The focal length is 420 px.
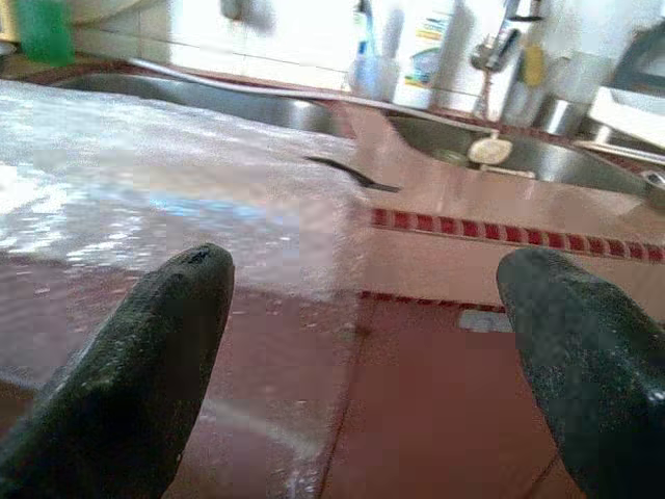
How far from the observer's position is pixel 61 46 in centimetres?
61.4

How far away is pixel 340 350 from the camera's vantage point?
1.109 ft

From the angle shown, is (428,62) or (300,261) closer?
(300,261)

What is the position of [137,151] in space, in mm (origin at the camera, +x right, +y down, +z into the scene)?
(-144, -70, 320)

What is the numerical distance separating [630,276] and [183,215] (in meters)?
0.376

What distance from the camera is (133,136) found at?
0.339 m

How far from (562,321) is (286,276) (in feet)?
0.812

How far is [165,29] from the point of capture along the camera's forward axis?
2.492ft

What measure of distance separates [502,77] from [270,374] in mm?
682

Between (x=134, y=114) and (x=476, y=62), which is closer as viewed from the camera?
(x=134, y=114)

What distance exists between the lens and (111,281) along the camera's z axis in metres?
0.310

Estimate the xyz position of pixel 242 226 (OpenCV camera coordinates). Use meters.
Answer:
(-0.060, -0.012, 0.300)

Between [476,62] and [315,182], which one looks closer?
[315,182]

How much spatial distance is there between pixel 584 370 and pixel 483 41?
0.859 metres

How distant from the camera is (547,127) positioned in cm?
80.8

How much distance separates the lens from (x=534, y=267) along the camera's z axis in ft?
0.291

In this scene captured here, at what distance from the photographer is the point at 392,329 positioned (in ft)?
1.495

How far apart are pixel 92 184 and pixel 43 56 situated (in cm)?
46.2

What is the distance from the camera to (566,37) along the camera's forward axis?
2.564 feet

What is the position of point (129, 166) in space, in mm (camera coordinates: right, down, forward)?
(-141, -55, 301)

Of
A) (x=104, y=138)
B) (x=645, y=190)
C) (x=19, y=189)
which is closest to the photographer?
(x=19, y=189)

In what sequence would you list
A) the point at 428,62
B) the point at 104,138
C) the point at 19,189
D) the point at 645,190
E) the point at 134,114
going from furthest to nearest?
the point at 428,62, the point at 645,190, the point at 134,114, the point at 104,138, the point at 19,189

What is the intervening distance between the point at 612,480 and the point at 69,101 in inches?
18.11
